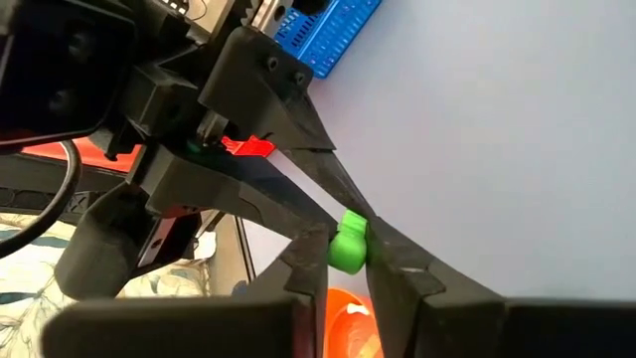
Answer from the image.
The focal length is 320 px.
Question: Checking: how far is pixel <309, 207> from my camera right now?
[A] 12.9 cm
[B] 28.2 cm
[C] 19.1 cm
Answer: [A]

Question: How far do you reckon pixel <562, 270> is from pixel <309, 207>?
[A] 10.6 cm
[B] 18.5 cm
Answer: [B]

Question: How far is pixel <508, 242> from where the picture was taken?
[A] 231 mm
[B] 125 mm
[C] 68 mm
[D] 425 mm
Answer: [A]

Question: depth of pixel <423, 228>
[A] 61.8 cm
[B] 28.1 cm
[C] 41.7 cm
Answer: [B]

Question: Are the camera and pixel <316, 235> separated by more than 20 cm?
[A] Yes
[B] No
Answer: [B]

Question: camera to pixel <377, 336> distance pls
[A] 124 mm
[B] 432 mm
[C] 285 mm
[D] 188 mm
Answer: [C]

